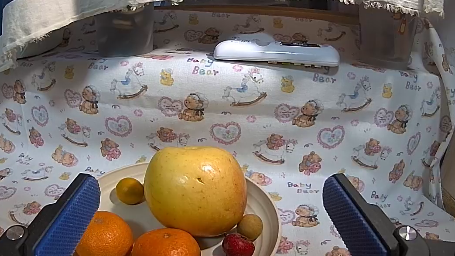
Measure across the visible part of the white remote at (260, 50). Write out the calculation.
True span ≈ 13.6 cm
Edge pixels: (215, 47), (339, 56)
Apparent span = sqrt((339 - 215)^2 + (56 - 47)^2) = 124 px
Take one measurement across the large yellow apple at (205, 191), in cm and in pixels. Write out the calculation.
True span ≈ 8.1 cm
Edge pixels: (144, 191), (246, 191)
Apparent span = 246 - 144 = 102 px
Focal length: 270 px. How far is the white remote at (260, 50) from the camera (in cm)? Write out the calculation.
Distance = focal length * true span / apparent span = 270 * 13.6 / 124 = 29.6 cm
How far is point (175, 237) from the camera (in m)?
0.170
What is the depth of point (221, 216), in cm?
18.8
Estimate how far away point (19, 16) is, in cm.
20.3
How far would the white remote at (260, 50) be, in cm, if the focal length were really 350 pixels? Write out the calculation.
Distance = focal length * true span / apparent span = 350 * 13.6 / 124 = 38.4 cm
